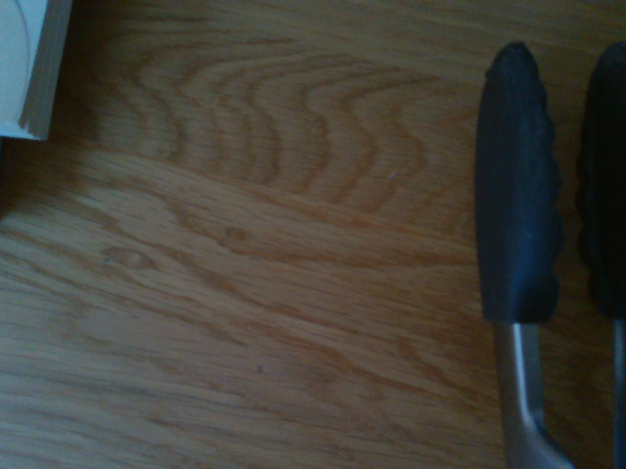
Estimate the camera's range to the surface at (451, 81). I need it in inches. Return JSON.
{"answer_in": 8}
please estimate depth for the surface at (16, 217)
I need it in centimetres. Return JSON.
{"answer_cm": 19}
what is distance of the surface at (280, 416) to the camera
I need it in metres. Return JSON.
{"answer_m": 0.18}
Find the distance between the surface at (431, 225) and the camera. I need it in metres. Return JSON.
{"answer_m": 0.19}
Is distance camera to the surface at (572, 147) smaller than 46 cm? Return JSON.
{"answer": true}
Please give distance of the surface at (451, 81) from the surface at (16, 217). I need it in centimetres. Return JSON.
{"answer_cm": 15}
